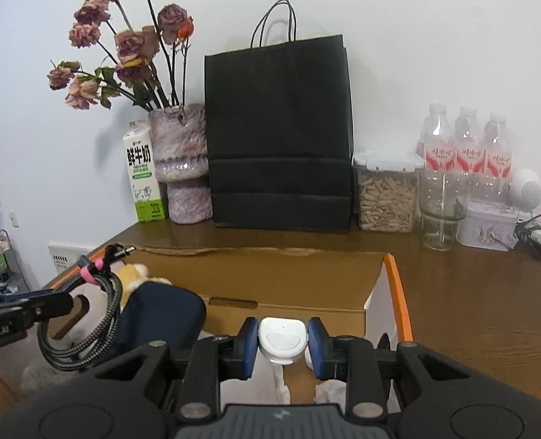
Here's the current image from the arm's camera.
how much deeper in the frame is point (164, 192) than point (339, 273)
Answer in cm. Estimated 35.8 centimeters.
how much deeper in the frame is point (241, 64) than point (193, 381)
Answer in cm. Estimated 39.3 centimeters.
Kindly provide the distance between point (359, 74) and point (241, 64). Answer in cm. I get 21.6 centimeters.
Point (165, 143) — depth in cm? Roughly 52.8 centimeters.
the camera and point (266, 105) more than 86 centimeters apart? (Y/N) N
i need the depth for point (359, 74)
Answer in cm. Its depth is about 48.9 centimeters.
